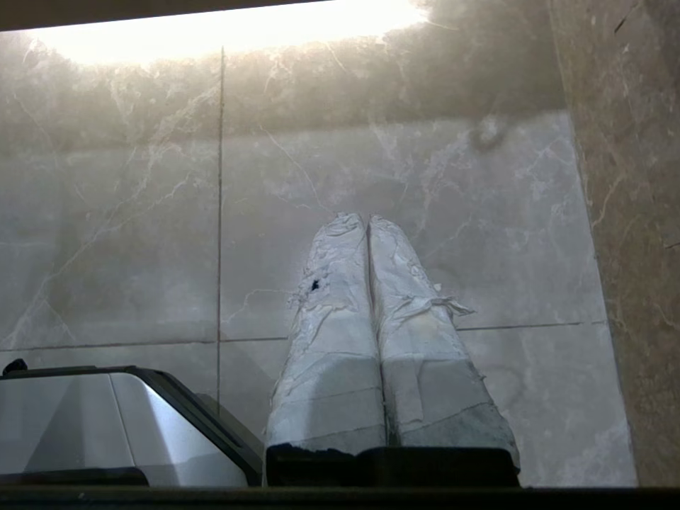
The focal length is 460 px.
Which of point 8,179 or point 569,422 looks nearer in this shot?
point 569,422

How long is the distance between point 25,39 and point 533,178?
2.974 feet

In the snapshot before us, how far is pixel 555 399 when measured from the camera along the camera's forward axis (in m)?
0.608

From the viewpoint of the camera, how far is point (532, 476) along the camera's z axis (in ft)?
1.950

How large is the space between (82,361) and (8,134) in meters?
0.420

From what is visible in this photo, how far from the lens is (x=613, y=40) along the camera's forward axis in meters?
0.591

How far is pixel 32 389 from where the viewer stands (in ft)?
1.375

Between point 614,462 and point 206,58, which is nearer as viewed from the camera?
point 614,462

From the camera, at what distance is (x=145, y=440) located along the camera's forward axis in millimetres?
406

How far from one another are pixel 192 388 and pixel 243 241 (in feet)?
0.741

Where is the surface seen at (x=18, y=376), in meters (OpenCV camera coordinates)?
(-0.308, 0.116, 0.425)

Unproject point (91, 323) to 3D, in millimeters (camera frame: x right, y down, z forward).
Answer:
(-375, 103, 674)

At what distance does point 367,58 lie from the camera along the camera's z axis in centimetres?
75.9

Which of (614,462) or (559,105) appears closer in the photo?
(614,462)

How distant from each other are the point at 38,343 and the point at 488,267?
676 millimetres

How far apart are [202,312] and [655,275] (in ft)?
1.920

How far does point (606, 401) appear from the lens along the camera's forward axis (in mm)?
603

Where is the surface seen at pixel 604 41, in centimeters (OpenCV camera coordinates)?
(35.0, -28.3, 61.2)

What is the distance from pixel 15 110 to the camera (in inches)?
30.36

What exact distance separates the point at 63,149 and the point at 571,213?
81.1cm

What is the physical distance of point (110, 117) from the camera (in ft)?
2.486
